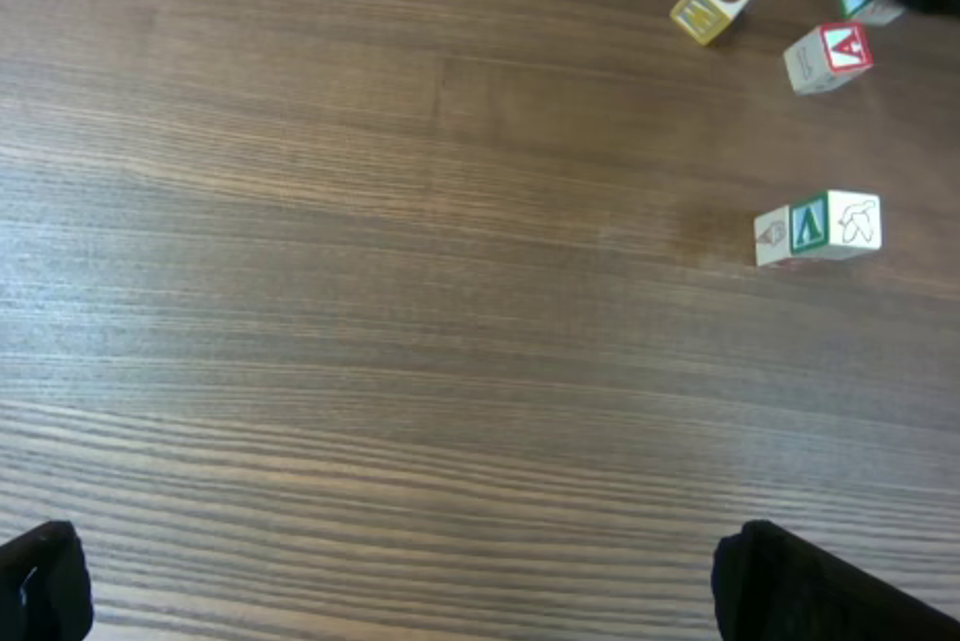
> The cube at [827, 58] sits on which side of the fingers, left or right?
A. right
B. left
A. right
> What's the depth to the cube at [827, 58]?
A. 986 mm
B. 622 mm
C. 392 mm
C. 392 mm
